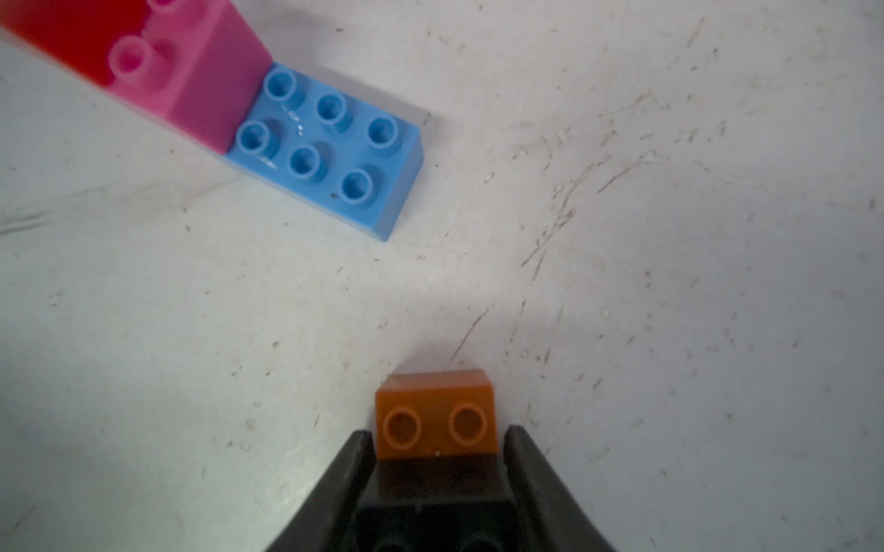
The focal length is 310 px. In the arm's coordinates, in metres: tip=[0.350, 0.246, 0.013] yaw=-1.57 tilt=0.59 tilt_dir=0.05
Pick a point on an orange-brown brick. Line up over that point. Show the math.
Orange-brown brick: pixel (434, 411)
Spot straight below the gripper: (438, 446)
Error right in the image ≈ 0.000 m
Error up in the image ≈ 0.014 m
Image right, in the arm's axes = (cos(yaw), sin(yaw)) = (cos(-1.57), sin(-1.57)) = (0.001, -1.000)
Image up, in the arm's axes = (-sin(yaw), cos(yaw)) = (1.000, 0.001)
Move = error right × image right + error up × image up = 0.000 × (0.001, -1.000) + 0.014 × (1.000, 0.001) = (0.014, 0.000) m
Target = tip + move = (0.350, 0.246) + (0.014, 0.000) = (0.364, 0.246) m
Distance to move = √(0.014² + 0.000²) = 0.014 m
Lined up already (within 0.02 m)? 0.014 < 0.02, so yes
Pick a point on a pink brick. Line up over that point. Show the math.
Pink brick: pixel (189, 71)
Spot straight below the gripper: (438, 446)
Error right in the image ≈ -0.056 m
Error up in the image ≈ 0.089 m
Image right, in the arm's axes = (cos(yaw), sin(yaw)) = (cos(-1.57), sin(-1.57)) = (0.001, -1.000)
Image up, in the arm's axes = (-sin(yaw), cos(yaw)) = (1.000, 0.001)
Move = error right × image right + error up × image up = -0.056 × (0.001, -1.000) + 0.089 × (1.000, 0.001) = (0.089, 0.056) m
Target = tip + move = (0.350, 0.246) + (0.089, 0.056) = (0.439, 0.302) m
Distance to move = √(0.089² + 0.056²) = 0.105 m
Lined up already (within 0.02 m)? 0.105 ≥ 0.02, so no
